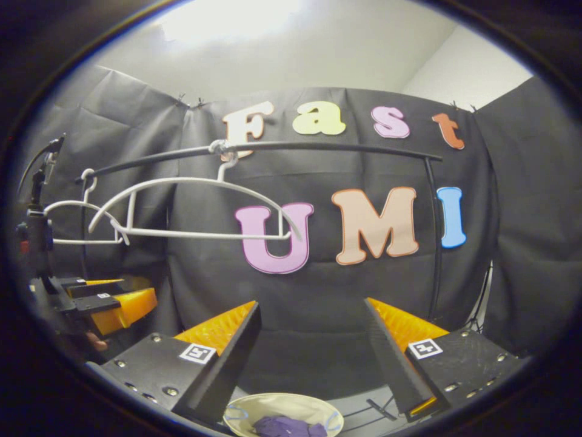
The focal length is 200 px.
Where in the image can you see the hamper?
(259, 406)

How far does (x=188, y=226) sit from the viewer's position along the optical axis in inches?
28.38

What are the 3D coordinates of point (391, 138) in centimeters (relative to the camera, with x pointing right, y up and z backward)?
(44.9, 42.4, -72.9)

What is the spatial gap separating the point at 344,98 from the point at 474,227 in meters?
0.98

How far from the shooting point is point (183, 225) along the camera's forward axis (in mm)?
720

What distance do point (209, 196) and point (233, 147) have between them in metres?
0.49

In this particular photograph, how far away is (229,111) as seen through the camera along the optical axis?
84.9 cm

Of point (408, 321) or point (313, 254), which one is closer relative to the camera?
point (408, 321)

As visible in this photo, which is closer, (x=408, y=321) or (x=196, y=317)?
(x=408, y=321)

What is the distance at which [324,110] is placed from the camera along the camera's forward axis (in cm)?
78.5

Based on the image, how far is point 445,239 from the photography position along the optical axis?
612 millimetres

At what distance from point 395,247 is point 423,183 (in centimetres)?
33.3

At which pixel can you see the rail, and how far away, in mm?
(331, 147), 348 mm

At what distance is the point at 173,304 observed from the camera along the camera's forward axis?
620 millimetres

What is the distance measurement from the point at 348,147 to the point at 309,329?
2.350ft

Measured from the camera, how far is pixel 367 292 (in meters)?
0.64

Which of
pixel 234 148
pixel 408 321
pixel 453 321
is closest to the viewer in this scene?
pixel 408 321

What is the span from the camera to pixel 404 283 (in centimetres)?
62.9

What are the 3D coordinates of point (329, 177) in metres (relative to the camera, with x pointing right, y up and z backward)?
(0.145, 0.178, -0.711)
